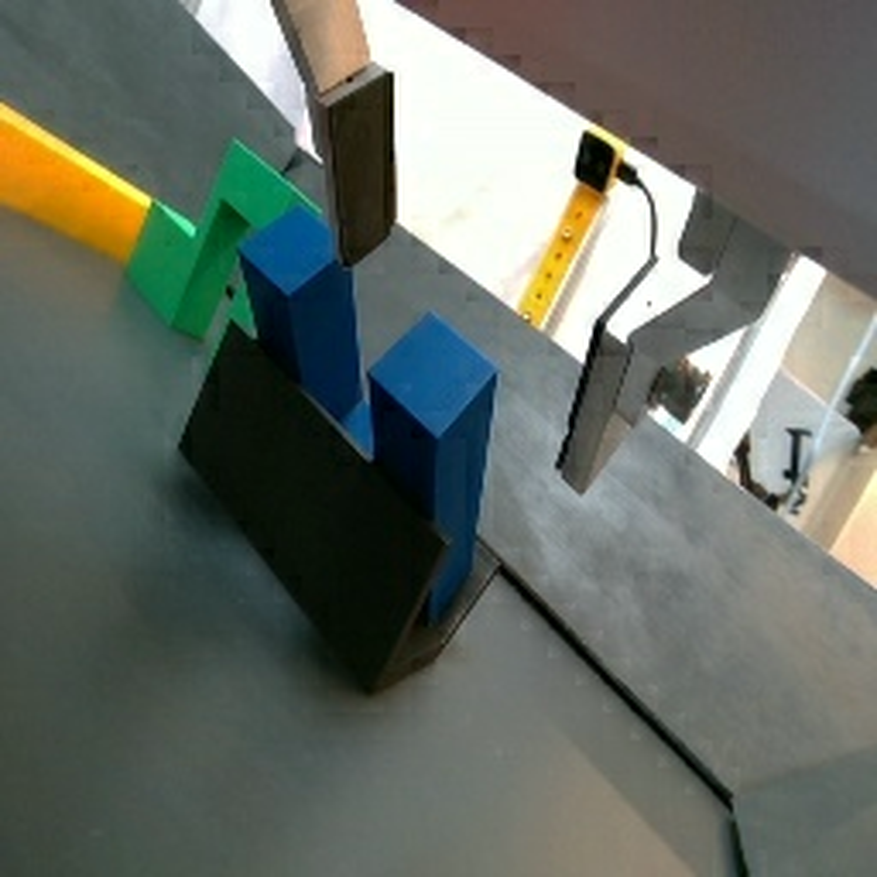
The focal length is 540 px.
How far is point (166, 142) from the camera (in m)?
0.496
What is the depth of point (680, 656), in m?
0.376
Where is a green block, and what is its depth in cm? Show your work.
Pixel: (183, 268)
Edge pixels: (150, 301), (270, 169)
Size in pixels = sqrt((270 - 150)^2 + (301 - 169)^2) = 178 px
Physical size: about 11.0 cm
Depth = focal length * physical size / size in pixels = 540 * 11.0 / 178 = 33.4 cm
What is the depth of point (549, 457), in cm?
45.9
